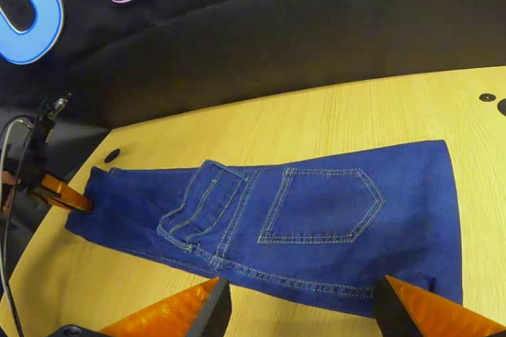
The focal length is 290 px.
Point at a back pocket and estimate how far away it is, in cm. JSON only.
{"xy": [329, 200], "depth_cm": 34.0}
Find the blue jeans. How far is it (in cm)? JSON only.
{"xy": [304, 228], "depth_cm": 32.1}
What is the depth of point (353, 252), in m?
0.278
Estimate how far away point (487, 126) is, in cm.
35.2
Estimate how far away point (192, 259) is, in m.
0.327
